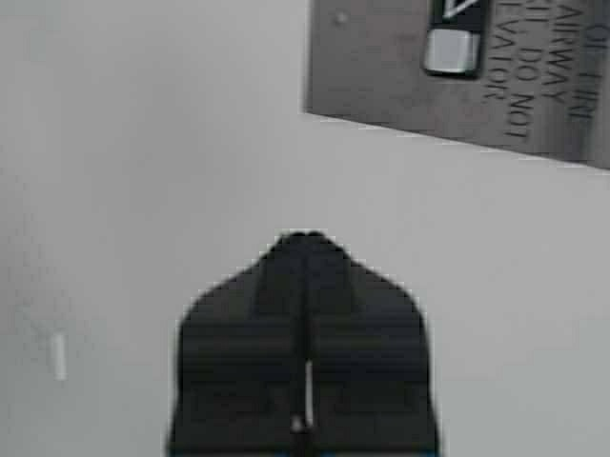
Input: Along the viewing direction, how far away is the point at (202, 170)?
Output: The point at (202, 170) lies at roughly 436 mm from the camera.
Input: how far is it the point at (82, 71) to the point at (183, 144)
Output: A straight line from the point at (82, 71) to the point at (183, 144) would be 143 mm long.
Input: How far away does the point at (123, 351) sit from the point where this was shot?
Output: Relative to the camera, the point at (123, 351) sits at a depth of 557 mm.
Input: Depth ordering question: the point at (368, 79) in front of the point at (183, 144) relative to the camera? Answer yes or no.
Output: Yes.
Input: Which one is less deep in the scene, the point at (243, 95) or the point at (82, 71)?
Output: Of the point at (82, 71) and the point at (243, 95), the one nearer the lens is the point at (243, 95).
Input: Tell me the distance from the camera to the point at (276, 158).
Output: Along the camera's viewing axis, the point at (276, 158) is 387 mm out.
